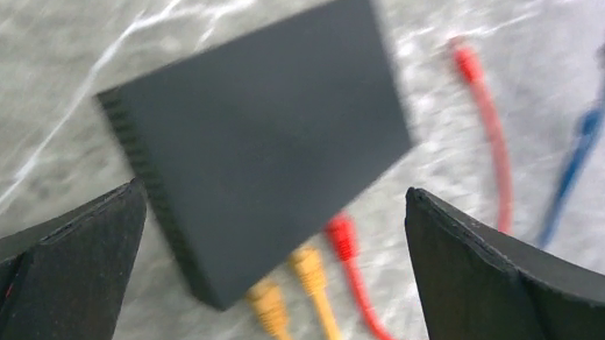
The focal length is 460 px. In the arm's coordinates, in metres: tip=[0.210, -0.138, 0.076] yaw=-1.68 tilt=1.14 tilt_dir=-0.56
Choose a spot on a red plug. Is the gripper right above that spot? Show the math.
Red plug: pixel (341, 231)
Going straight down, the gripper lands at: (202, 191)
Offset right in the picture ~ 0.092 m
Offset up in the picture ~ -0.023 m
Picture right, in the arm's axes = (cos(yaw), sin(yaw)) = (cos(-1.68), sin(-1.68)) = (-0.109, -0.994)
Picture up, in the arm's axes = (-sin(yaw), cos(yaw)) = (0.994, -0.109)
Move = offset right * picture right + offset up * picture up = 0.092 * (-0.109, -0.994) + (-0.023) * (0.994, -0.109) = (-0.033, -0.089) m
New position = tip + move = (0.210, -0.138) + (-0.033, -0.089) = (0.177, -0.227) m
Distance to move = sqrt((-0.033)**2 + (-0.089)**2) = 0.095 m
Lined up (within 0.02 m)? 0.095 >= 0.02, so no
